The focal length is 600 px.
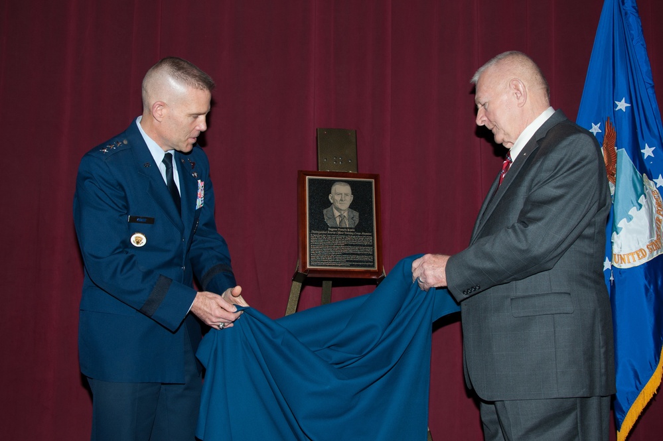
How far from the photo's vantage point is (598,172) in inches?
88.5

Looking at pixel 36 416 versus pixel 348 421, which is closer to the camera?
pixel 348 421

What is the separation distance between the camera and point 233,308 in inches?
90.5

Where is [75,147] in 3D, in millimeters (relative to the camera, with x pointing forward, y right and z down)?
(3463, -1474, -421)

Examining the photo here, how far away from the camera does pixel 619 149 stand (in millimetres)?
3328

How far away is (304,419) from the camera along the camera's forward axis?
7.42 ft

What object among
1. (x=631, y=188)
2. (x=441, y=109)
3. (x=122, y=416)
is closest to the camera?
(x=122, y=416)

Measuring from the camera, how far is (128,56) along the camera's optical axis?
3.52 m

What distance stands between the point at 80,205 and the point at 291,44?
6.03 feet

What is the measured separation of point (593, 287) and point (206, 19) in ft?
8.66

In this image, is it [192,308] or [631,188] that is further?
[631,188]

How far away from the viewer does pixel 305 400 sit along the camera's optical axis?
2270 mm

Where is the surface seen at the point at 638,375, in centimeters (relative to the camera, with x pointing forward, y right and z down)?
(314, 161, 81)

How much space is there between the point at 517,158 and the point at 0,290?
2.83 meters

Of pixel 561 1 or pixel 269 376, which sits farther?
pixel 561 1

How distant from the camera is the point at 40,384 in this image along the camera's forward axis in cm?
336

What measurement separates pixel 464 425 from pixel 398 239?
4.03ft

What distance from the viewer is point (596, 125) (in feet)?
11.2

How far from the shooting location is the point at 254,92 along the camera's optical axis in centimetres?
363

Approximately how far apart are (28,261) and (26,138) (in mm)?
702

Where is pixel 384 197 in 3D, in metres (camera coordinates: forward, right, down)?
(3.73, 0.33, -0.14)

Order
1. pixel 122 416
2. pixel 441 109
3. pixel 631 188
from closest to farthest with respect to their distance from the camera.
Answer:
pixel 122 416
pixel 631 188
pixel 441 109

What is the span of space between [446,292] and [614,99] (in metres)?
1.71
